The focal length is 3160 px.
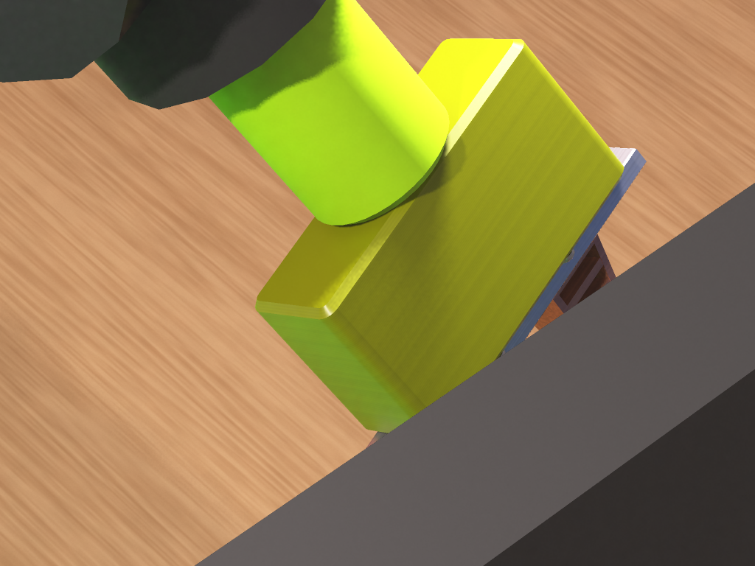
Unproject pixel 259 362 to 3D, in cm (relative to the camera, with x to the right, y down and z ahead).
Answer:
(-7.1, 4.8, 190.9)

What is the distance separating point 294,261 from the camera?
79.1 centimetres

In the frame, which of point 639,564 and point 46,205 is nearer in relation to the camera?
point 639,564

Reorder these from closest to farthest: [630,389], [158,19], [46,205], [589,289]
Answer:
[630,389] → [158,19] → [589,289] → [46,205]

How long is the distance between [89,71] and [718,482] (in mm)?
1743

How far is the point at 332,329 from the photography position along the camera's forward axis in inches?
30.35

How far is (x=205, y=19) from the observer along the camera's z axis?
72.6 centimetres

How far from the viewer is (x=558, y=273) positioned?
81.7 cm

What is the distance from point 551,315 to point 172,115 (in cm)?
124.4

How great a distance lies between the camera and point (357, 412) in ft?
2.648

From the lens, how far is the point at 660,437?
0.343 metres

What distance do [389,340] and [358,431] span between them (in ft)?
3.599

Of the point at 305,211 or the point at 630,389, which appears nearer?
the point at 630,389

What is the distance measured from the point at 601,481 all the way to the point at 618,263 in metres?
1.637

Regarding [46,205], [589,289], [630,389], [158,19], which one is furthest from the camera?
[46,205]

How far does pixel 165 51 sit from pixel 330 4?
4.7 cm

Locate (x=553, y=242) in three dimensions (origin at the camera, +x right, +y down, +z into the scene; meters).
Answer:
(0.045, -0.010, 0.810)

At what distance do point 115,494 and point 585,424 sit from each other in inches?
59.32

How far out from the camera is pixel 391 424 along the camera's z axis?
0.800 meters

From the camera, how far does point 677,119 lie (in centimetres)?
206.0

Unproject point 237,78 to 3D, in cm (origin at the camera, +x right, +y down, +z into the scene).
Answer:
(-3.2, -4.8, 73.6)

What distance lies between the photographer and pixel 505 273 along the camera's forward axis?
80.0cm
